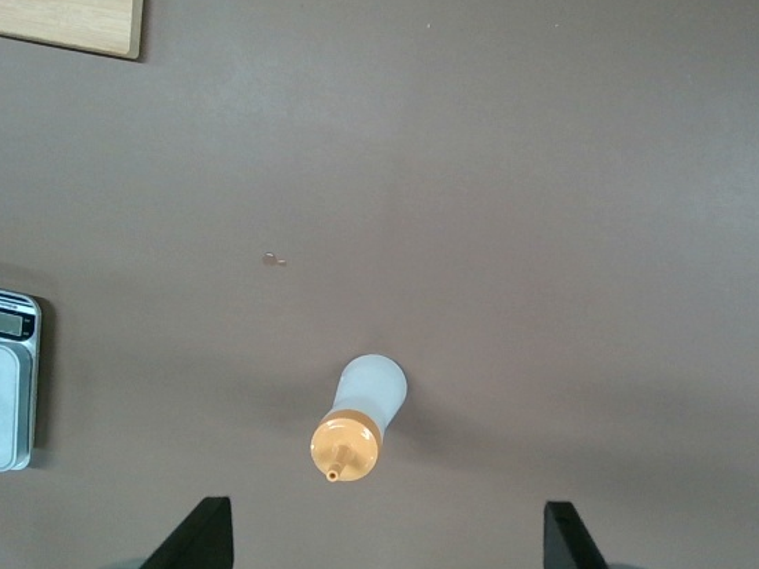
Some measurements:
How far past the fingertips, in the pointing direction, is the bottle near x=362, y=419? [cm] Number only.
25.1
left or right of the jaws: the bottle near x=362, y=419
left
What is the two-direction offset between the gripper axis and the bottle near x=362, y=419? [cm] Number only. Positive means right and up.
[-3.8, -4.9]
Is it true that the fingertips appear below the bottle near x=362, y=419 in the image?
yes
